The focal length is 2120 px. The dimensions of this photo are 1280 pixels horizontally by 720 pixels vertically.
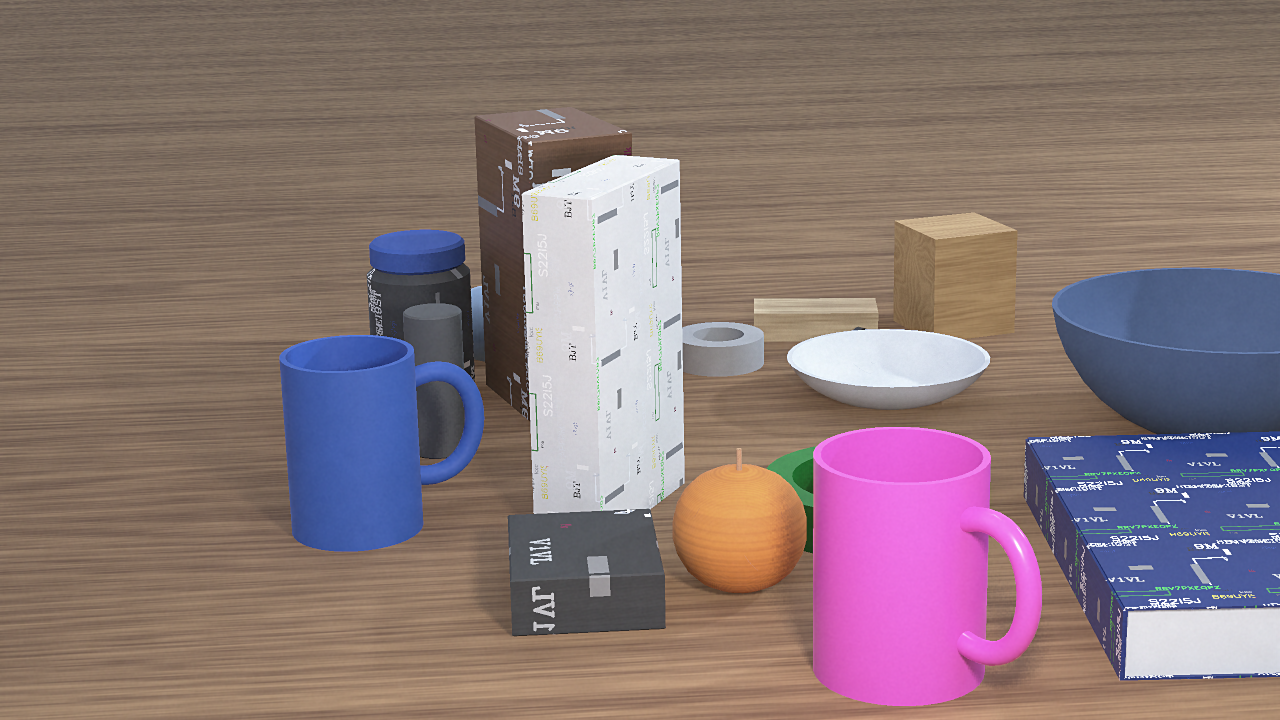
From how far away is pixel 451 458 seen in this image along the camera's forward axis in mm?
1080

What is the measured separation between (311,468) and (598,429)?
0.466ft

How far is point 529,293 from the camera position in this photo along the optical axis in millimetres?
1015

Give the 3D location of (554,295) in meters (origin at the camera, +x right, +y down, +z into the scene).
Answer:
(-0.041, -0.031, 1.009)

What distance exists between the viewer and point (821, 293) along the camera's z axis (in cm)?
148.8

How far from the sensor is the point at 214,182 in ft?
6.235

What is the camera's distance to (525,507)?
1.093 metres

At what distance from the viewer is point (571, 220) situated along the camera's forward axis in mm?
994

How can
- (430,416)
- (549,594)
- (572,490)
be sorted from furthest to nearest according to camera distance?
(430,416), (572,490), (549,594)

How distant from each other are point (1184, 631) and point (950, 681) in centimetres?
10.2

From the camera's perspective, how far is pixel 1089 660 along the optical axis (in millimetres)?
902

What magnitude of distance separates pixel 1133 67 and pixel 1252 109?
28.7 cm

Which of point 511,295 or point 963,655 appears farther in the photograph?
point 511,295

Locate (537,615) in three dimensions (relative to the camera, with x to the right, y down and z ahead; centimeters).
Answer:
(-4.5, 11.3, 93.5)

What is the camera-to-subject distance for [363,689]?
2.919ft

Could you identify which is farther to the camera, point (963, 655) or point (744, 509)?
point (744, 509)

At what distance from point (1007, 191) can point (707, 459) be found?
2.366ft
